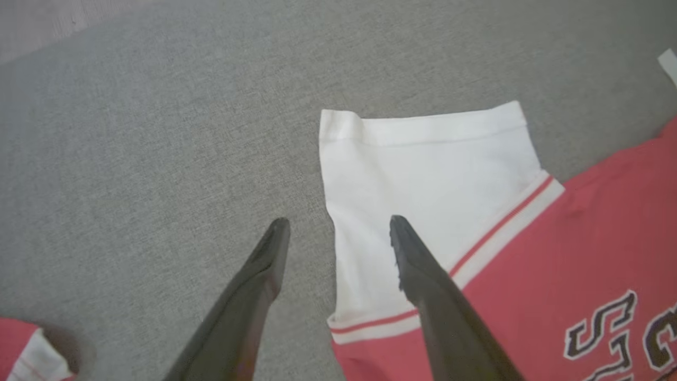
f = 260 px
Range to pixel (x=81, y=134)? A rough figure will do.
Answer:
16 centimetres
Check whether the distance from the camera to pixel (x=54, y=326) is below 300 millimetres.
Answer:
Yes
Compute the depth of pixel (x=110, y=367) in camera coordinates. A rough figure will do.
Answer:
14 centimetres
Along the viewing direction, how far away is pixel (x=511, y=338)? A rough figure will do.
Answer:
15 centimetres
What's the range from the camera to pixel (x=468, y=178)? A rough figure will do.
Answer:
16 centimetres
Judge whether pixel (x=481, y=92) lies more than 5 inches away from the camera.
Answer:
Yes
